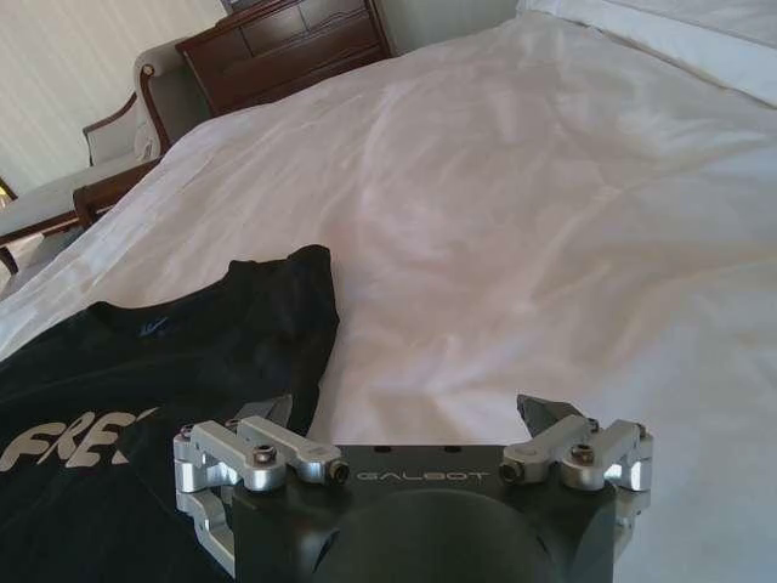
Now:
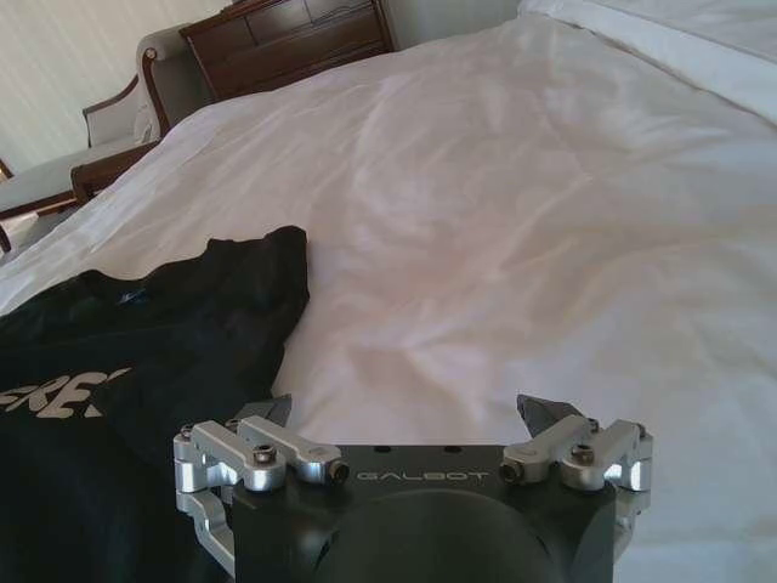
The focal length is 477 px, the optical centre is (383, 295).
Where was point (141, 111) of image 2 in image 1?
[140, 128]
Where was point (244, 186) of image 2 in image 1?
[248, 208]
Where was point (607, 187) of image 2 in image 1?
[637, 202]
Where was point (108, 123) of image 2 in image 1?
[108, 141]
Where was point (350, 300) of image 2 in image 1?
[367, 334]
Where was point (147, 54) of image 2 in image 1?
[144, 70]
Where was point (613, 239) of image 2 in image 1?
[651, 263]
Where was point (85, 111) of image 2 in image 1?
[85, 130]
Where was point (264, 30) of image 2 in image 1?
[259, 41]
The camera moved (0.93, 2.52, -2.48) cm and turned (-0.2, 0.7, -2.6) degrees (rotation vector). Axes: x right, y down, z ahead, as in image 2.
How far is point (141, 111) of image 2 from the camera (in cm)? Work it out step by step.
In image 1: (140, 128)
Lens distortion: small
With the camera's turn undone = (140, 128) rotated by (0.2, -0.7, 2.6) degrees = (140, 114)
Parallax in y = 114 - 111 = 3 px, too small to triangulate
Depth ≈ 301.3 cm
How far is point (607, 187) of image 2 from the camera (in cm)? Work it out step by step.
In image 1: (637, 202)
Lens distortion: small
With the camera's turn undone = (637, 202) rotated by (0.2, -0.7, 2.6) degrees = (634, 212)
Parallax in x = 634 - 607 = 27 px
Pixels from centre = 634 - 383 = 251 px
Depth = (focal length · move right - pixels from centre · move ahead) / parallax = (477 · 0.93 - 251 · (-2.48)) / 27 = (443.61 - (-622.48)) / 27 = 1066.09 / 27 = 39.5 cm
